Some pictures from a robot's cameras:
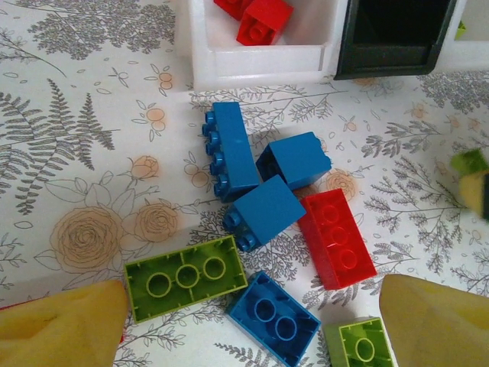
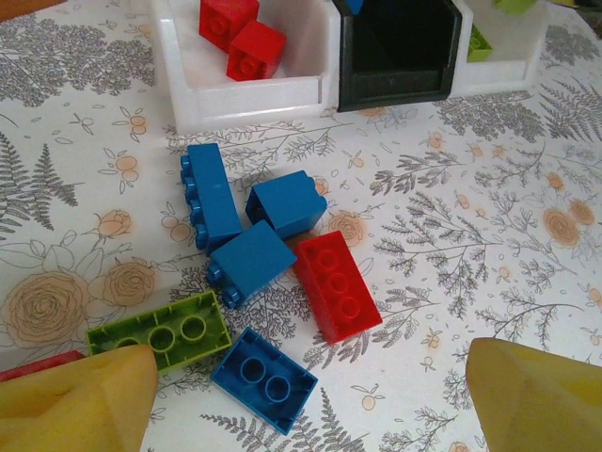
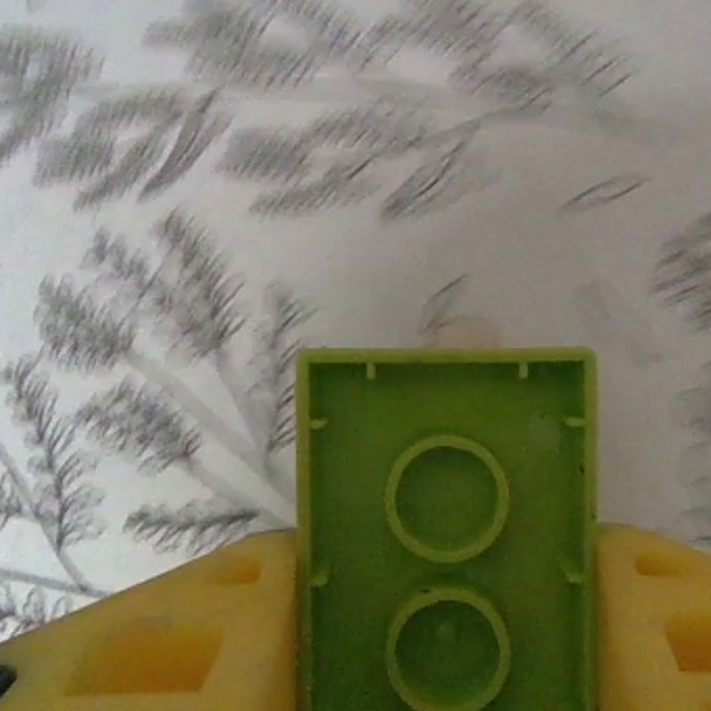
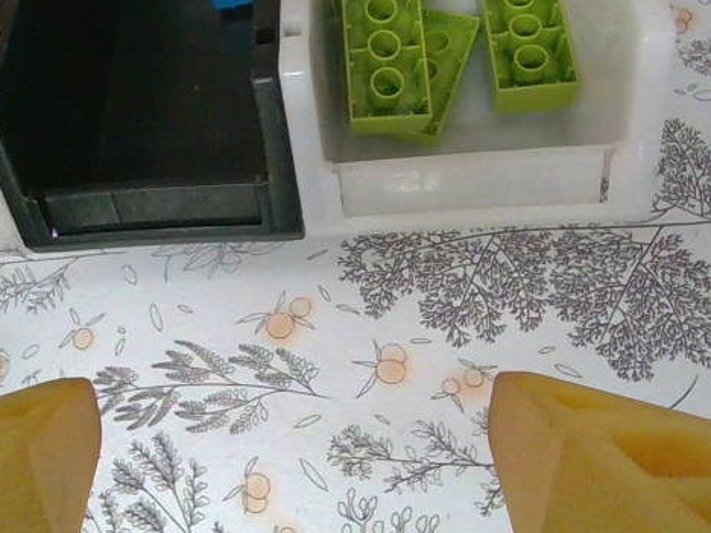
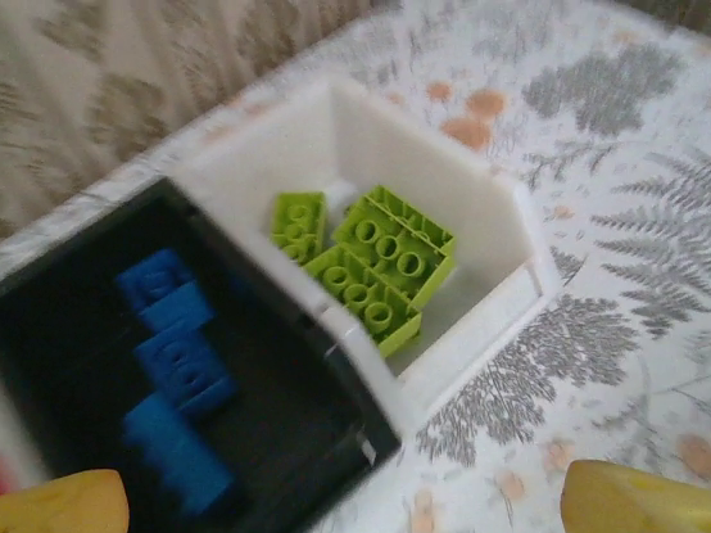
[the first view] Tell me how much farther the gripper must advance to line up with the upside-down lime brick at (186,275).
Approx. 6.3 cm.

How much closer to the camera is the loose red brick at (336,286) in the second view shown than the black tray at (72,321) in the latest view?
4.6 cm.

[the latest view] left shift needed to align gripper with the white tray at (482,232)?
No.

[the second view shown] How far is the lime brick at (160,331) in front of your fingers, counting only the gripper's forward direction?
Approx. 7.7 cm.

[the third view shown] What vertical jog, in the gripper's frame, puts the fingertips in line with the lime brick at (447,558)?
Up: 1.1 cm.

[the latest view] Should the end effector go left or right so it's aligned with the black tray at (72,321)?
Left.

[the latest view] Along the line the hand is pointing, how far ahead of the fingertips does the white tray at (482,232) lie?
Approx. 19.4 cm.

